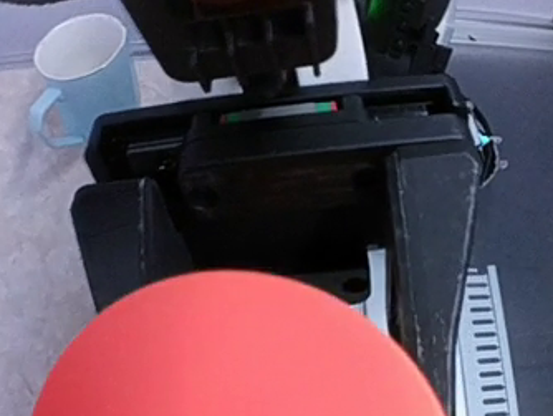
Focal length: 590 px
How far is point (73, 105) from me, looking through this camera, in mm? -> 468 millimetres
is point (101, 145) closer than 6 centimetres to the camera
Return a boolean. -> False
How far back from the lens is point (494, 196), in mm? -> 498 millimetres
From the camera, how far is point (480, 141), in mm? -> 523 millimetres
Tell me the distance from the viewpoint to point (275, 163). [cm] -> 13.6 centimetres
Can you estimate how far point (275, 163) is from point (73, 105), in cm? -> 38.1 centimetres
